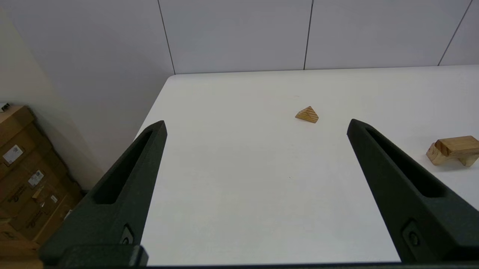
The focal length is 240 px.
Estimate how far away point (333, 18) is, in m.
0.632
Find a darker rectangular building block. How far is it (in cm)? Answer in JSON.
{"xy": [459, 145], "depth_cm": 39.7}
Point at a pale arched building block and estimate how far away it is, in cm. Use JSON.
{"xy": [434, 153], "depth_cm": 42.2}
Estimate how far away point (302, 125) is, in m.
0.522
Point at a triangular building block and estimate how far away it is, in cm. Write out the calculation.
Location: (307, 115)
Endpoints: (300, 111), (318, 116)
Span in the image = √((318 − 300)² + (116 − 111)²) = 19 px
Actual span ≈ 4.1 cm
Depth = focal length × actual span / span in the image = 240 × 4.1 / 19 = 51.8 cm
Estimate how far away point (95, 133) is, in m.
0.882
